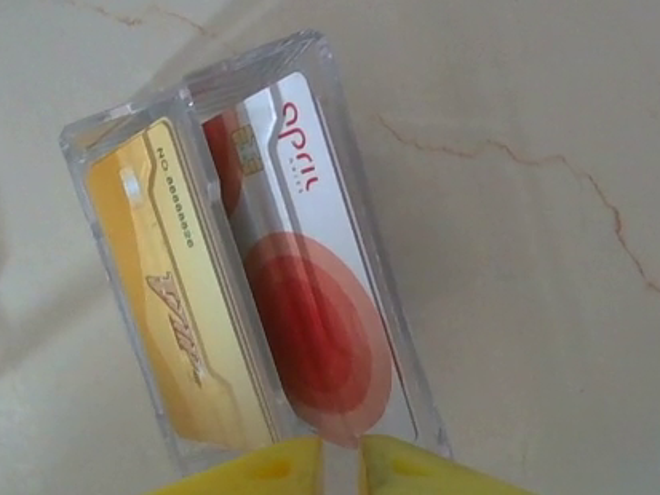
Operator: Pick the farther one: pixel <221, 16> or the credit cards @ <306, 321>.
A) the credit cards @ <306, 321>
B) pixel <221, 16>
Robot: B)
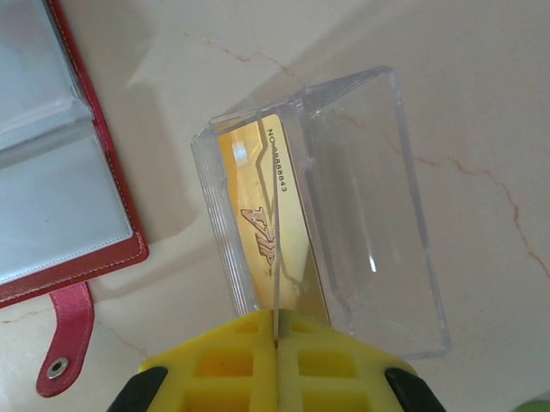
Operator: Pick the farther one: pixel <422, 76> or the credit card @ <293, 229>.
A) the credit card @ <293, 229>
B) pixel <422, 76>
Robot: B)
